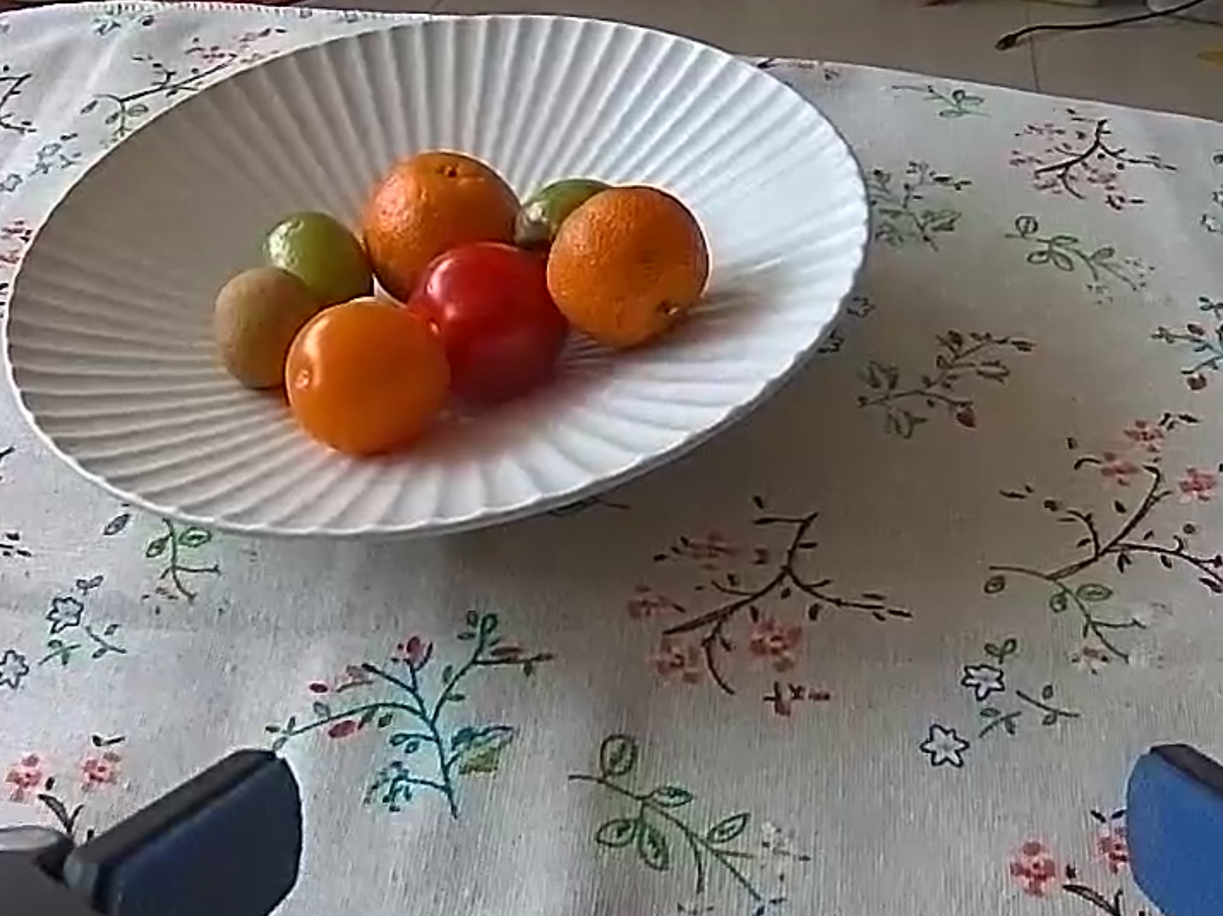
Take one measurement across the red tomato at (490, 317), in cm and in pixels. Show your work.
Physical size ≈ 3.8 cm
Edge pixels: (465, 245), (518, 397)
Size in pixels = √((518 − 465)² + (397 − 245)²) = 161 px
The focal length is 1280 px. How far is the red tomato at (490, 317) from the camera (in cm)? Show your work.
Depth = focal length × physical size ÷ size in pixels = 1280 × 3.8 ÷ 161 = 30.2 cm
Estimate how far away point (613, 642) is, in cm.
25.8
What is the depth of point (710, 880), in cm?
22.4
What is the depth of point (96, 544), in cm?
27.6
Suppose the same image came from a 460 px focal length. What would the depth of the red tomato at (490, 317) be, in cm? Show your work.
Depth = focal length × physical size ÷ size in pixels = 460 × 3.8 ÷ 161 = 10.9 cm
